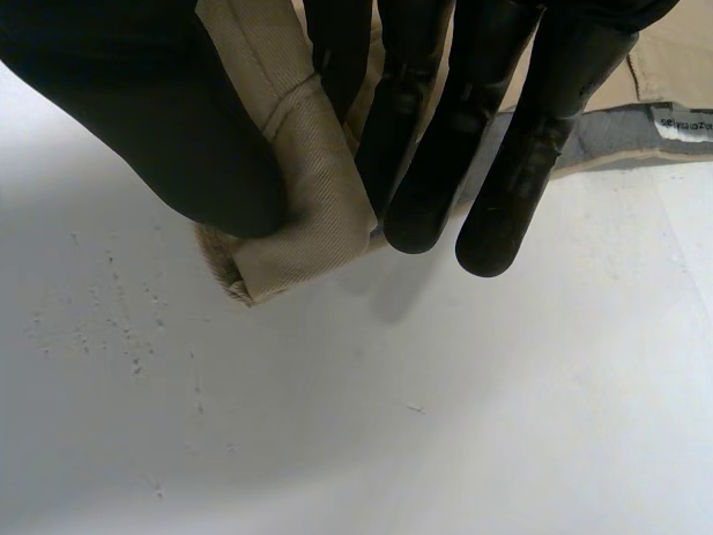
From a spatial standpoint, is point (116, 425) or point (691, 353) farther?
point (691, 353)

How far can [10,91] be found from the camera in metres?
0.121

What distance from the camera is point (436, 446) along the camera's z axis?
0.145m

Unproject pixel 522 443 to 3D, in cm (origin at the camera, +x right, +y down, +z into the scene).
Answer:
(5.8, 6.1, 15.9)

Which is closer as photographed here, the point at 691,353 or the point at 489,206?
the point at 489,206

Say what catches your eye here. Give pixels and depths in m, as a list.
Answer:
- small white label [686, 126]: 0.240 m

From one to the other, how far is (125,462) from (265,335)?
0.047 metres

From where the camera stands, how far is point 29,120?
12.1 centimetres

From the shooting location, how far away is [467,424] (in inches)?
5.95

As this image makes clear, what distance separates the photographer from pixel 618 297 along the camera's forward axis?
0.197 meters

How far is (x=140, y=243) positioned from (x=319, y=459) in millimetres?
79

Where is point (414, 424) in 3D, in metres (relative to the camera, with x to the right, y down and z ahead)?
(0.018, 0.049, 0.143)

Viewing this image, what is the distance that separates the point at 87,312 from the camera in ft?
0.379

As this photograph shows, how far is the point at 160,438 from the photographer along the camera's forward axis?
0.383 ft

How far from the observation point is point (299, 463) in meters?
0.127

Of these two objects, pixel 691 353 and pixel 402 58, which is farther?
pixel 691 353

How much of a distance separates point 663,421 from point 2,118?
0.257 meters

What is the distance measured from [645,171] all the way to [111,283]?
0.785 feet
